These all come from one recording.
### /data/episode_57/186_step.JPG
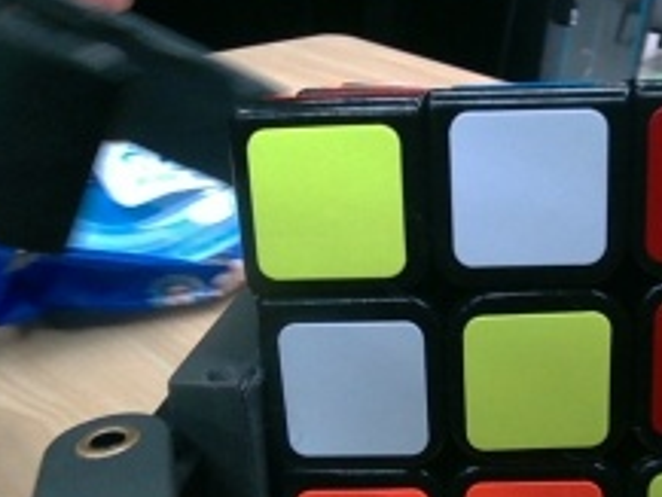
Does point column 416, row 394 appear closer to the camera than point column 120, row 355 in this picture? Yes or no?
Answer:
yes
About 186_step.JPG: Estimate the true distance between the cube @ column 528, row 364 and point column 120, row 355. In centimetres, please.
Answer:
22.5 centimeters
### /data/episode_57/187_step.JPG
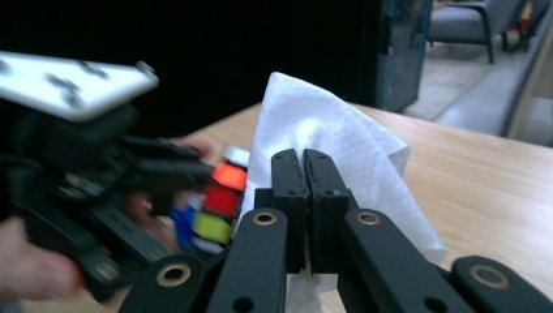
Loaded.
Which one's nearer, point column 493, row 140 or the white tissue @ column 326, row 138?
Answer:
the white tissue @ column 326, row 138
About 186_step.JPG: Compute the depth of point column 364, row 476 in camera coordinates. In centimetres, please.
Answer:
7.0 centimeters
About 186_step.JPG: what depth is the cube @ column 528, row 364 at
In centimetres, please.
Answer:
6.4 centimeters
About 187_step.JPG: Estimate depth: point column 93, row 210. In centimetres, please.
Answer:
14.3 centimeters
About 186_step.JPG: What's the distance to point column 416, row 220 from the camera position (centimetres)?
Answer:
6.3 centimeters
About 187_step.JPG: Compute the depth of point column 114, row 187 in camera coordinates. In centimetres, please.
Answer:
16.0 centimeters
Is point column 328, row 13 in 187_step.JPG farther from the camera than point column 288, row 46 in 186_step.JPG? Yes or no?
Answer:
yes
